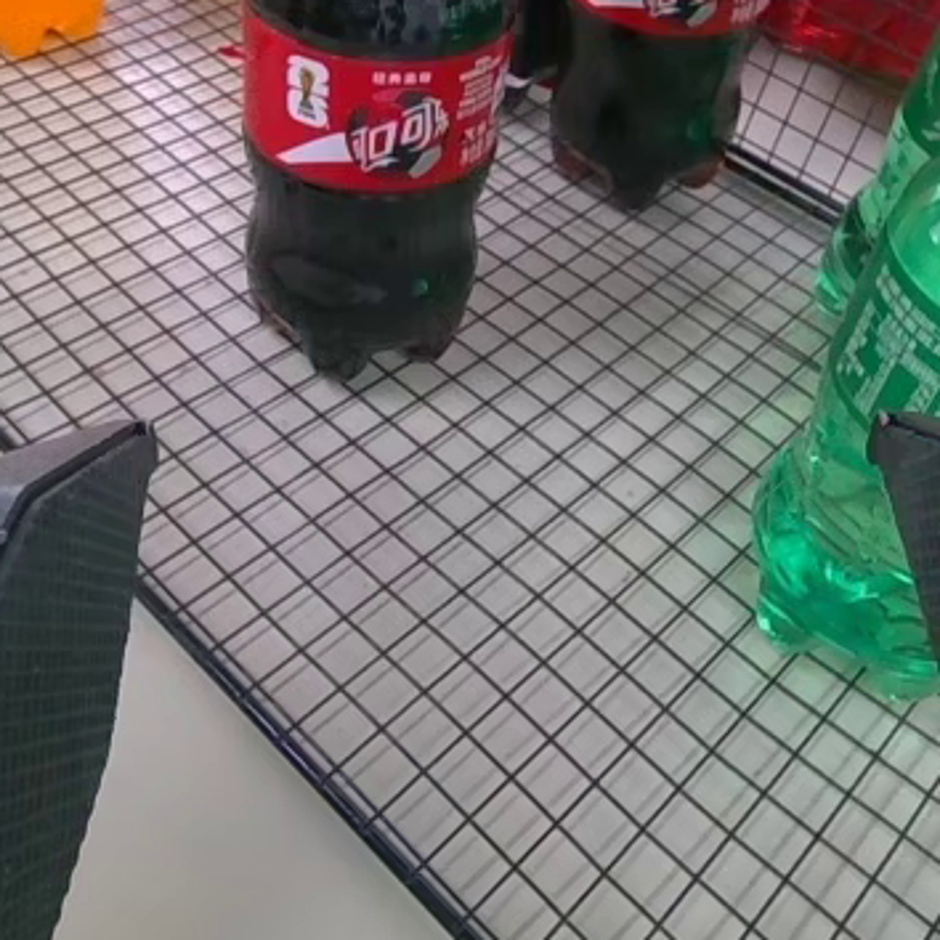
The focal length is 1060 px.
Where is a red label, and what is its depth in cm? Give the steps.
Pixel: (343, 123)
Edge pixels: (246, 96), (497, 119)
Size in the image = √((497 − 246)² + (119 − 96)²) = 252 px
Actual size ≈ 5.7 cm
Distance = focal length × actual size ÷ size in the image = 1060 × 5.7 ÷ 252 = 24.0 cm
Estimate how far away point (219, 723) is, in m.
0.219
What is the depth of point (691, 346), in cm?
31.8
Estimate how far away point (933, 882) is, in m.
0.212
